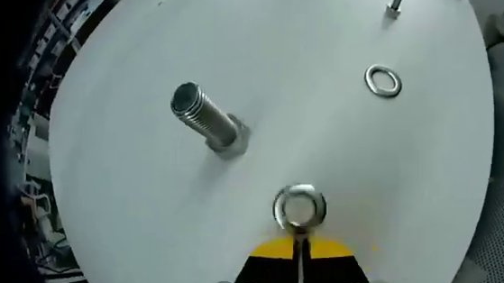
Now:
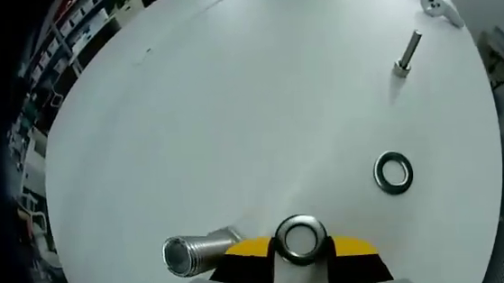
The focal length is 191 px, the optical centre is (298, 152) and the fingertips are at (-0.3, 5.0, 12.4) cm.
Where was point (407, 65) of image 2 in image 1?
[398, 7]
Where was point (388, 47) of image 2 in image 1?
out of view
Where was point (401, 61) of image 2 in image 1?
[393, 4]
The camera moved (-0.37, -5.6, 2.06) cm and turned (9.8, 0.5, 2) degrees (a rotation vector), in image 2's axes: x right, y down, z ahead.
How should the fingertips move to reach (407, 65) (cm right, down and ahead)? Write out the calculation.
Same point in image 1: (398, 7)
Lens distortion: too large to triangulate
Depth ≈ 17.0 cm
Right of the camera ≈ 12.1 cm
Down from the camera ≈ -9.7 cm
Offset = (right, down, depth) - fingertips = (12.1, -9.7, 17.0) - (-0.3, 5.0, 12.4) = (12.4, -14.7, 4.6) cm
Is that point where the fingertips would close? no
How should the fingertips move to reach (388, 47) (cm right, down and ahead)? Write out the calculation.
Same point in image 1: out of view, so can't triangulate
Depth ≈ 20.6 cm
Right of the camera ≈ 12.0 cm
Down from the camera ≈ -14.1 cm
Offset = (right, down, depth) - fingertips = (12.0, -14.1, 20.6) - (-0.3, 5.0, 12.4) = (12.3, -19.1, 8.2) cm
Is that point where the fingertips would close? no
